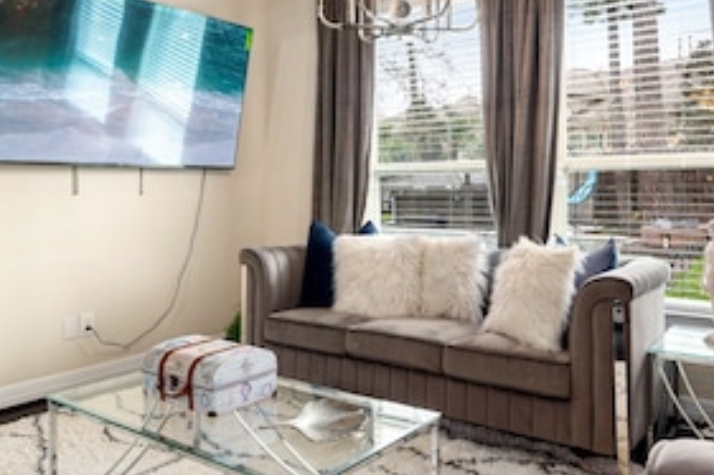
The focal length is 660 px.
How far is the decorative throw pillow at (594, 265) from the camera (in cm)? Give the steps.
Endpoints: (575, 276), (619, 254)
Real size: about 20.1 cm
Size in the image = sqrt((619 - 575)^2 + (276 - 254)^2) = 49 px
Depth = focal length * real size / size in the image = 660 * 20.1 / 49 = 270.7 cm
